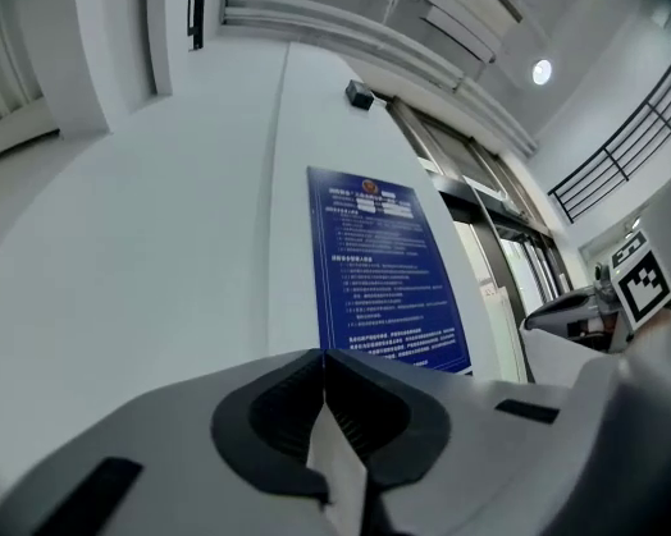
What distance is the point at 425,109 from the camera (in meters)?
2.325

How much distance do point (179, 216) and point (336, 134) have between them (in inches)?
18.82

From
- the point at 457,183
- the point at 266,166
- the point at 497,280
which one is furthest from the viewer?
the point at 457,183

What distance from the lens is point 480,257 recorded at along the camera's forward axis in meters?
1.220

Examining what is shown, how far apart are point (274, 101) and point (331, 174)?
425 mm

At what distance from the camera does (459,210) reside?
1.243 m

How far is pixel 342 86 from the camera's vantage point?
77.1 cm

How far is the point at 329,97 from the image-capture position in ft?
2.096

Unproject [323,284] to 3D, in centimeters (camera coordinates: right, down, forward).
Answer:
(-1.9, 2.6, 29.6)

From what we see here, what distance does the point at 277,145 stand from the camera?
1.329 ft

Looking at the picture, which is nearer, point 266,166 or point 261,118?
point 266,166

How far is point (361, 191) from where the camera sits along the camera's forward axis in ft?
1.374

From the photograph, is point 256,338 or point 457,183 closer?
point 256,338

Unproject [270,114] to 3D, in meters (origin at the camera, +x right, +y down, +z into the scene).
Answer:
(-0.192, -0.469, 0.469)

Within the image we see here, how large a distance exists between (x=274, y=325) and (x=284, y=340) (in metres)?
0.025

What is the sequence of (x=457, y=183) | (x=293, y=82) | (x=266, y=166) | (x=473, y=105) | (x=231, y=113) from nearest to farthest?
(x=266, y=166)
(x=231, y=113)
(x=293, y=82)
(x=457, y=183)
(x=473, y=105)

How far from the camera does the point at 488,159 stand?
2.559 meters

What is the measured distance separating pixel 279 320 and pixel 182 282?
0.503ft

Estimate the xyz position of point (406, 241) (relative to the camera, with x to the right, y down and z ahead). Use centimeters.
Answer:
(15.1, -5.6, 39.8)

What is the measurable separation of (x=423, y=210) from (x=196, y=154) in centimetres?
56.9

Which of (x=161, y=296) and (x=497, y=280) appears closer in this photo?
(x=161, y=296)

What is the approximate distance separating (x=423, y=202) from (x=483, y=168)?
11.045 ft

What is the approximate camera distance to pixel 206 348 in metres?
0.211
